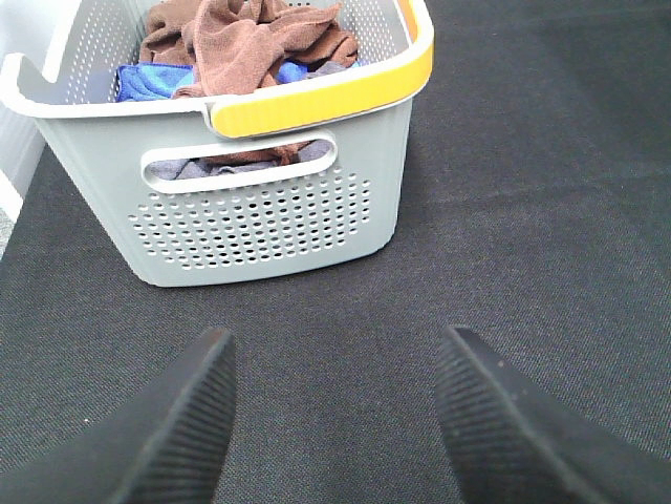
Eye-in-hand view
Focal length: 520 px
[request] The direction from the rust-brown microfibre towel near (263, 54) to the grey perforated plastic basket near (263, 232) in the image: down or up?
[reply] Down.
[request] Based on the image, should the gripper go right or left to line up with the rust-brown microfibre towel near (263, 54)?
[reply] Left.
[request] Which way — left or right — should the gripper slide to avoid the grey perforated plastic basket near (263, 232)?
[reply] Right.
